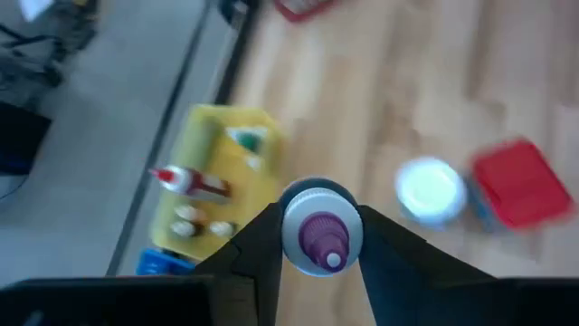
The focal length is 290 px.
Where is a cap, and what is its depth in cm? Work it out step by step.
Pixel: (324, 238)
Opposite edges: (305, 220), (346, 260)
Size in pixels = √((346 - 305)² + (260 - 220)²) = 57 px
Real size ≈ 1.8 cm
Distance from the camera = focal length · real size / size in pixels = 290 · 1.8 / 57 = 9.2 cm
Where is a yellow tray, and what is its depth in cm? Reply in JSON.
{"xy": [208, 152], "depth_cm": 43.7}
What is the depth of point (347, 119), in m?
0.375
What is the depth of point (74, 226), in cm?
179.6
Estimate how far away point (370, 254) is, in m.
0.087
